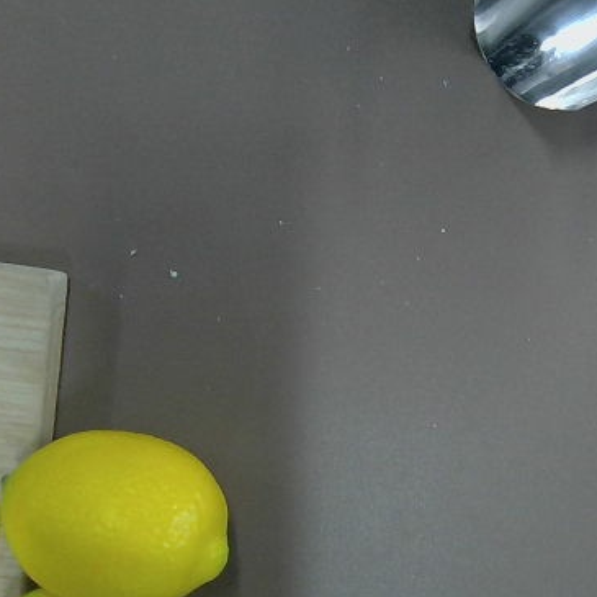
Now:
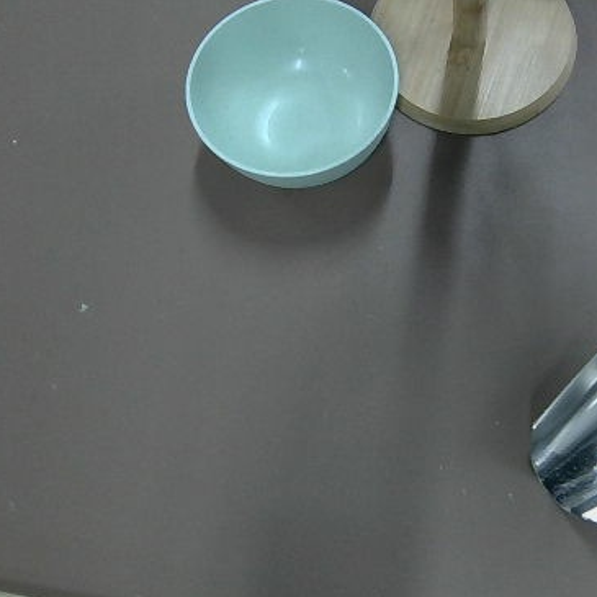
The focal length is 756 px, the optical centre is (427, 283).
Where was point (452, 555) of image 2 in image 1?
[365, 163]
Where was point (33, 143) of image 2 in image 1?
out of view
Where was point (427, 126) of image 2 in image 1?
out of view
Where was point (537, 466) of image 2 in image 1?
[482, 40]
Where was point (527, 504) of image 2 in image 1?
[467, 94]
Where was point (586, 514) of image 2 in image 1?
[545, 100]
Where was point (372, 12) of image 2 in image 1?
out of view
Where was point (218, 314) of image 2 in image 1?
out of view
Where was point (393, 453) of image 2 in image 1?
[278, 28]
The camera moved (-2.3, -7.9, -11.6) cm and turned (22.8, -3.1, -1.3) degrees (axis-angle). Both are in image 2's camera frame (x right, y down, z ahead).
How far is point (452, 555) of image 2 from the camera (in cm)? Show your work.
Same point in image 1: (365, 163)
Lens distortion: small
With the camera's turn undone = (365, 163) rotated by (-22.8, 3.1, 1.3) degrees = (405, 467)
Disparity in y = 467 - 555 = -88 px
Pixels from centre = 467 - 283 = 184 px
Depth = (focal length * move down - pixels from centre * move ahead) / disparity = (756 * (-7.9) - 184 * (-11.6)) / (-88) = (-5972.4 - (-2134.4)) / (-88) = -3838 / (-88) = 43.6 cm
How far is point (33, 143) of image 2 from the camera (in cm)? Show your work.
Same point in image 1: out of view, so can't triangulate
Depth ≈ 52.9 cm
